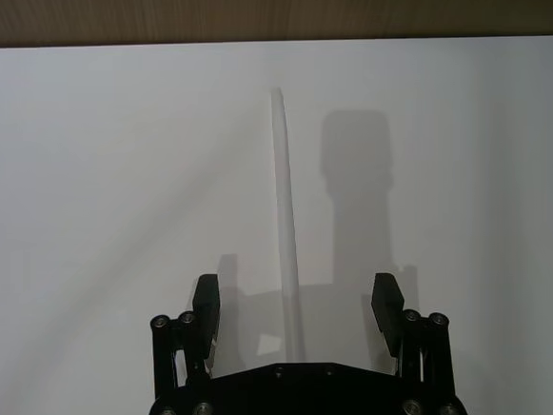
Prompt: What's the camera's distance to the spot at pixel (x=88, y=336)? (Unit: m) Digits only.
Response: 0.191

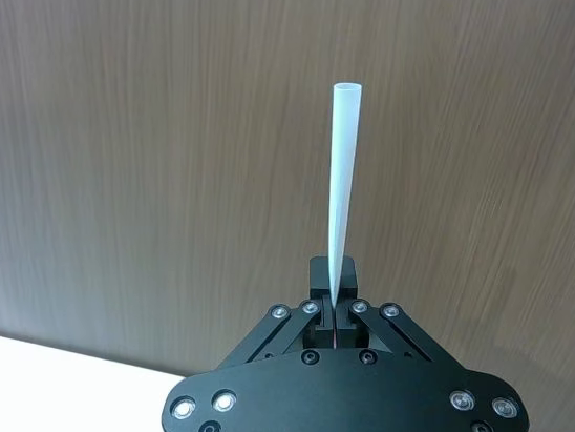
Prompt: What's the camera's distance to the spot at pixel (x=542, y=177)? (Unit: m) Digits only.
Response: 0.266

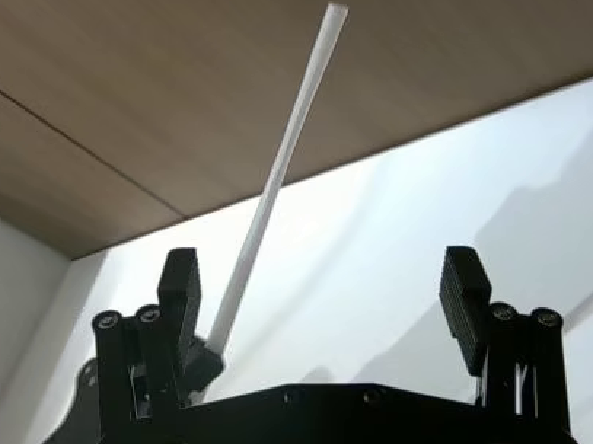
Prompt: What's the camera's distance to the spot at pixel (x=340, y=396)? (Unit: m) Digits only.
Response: 0.128

